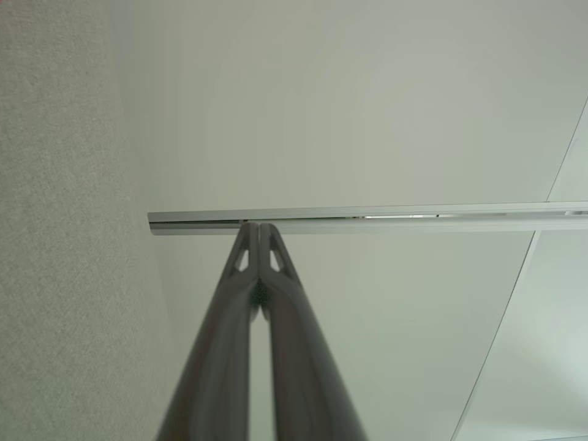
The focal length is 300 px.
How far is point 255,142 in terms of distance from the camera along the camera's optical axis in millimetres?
651

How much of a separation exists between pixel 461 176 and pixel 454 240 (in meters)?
0.154

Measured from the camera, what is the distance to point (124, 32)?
0.534 metres

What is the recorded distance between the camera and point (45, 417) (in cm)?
18.5

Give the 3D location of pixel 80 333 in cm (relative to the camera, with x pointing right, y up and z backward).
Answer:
(-17.3, -9.3, -22.8)

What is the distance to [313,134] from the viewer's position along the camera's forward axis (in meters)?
0.651

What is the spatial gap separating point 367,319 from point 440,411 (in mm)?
447

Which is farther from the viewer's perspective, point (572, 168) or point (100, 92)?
point (572, 168)

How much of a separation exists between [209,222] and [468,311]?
71.1 cm

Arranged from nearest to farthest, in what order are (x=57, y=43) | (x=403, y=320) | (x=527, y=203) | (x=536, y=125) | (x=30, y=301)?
(x=30, y=301)
(x=57, y=43)
(x=536, y=125)
(x=527, y=203)
(x=403, y=320)

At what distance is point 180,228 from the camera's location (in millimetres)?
723

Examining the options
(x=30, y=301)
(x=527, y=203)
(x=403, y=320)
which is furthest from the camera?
(x=403, y=320)

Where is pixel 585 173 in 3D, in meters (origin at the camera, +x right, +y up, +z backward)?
(0.646, 0.104, -0.689)

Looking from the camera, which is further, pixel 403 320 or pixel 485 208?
pixel 403 320

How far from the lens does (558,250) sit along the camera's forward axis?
0.759m

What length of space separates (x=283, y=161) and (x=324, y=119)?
4.93 inches

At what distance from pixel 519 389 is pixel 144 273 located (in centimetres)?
110.3

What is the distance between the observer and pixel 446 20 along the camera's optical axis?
565mm

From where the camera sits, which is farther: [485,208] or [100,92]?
[485,208]

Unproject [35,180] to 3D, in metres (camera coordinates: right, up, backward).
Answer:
(-0.177, 0.027, -0.186)

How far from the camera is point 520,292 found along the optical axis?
803 millimetres

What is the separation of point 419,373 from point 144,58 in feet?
3.473

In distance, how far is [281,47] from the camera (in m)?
0.575
